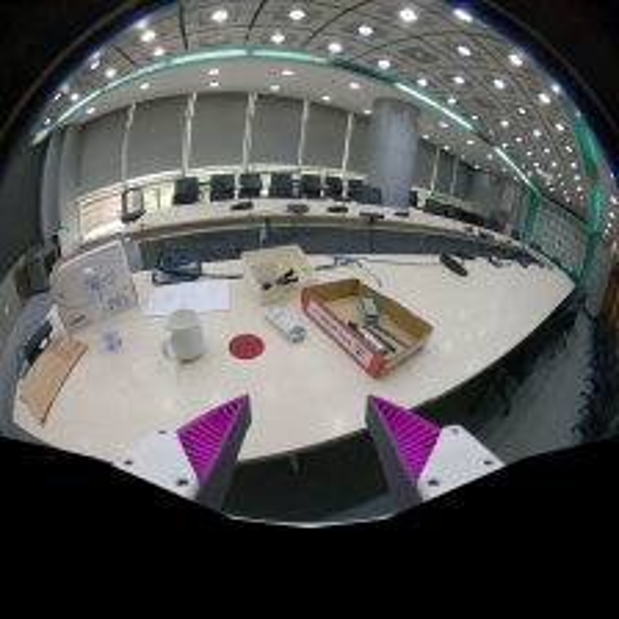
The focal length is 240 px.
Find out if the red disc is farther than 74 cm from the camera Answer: No
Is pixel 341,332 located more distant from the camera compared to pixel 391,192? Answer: No
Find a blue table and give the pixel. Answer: Blue table not found
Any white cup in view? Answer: Yes
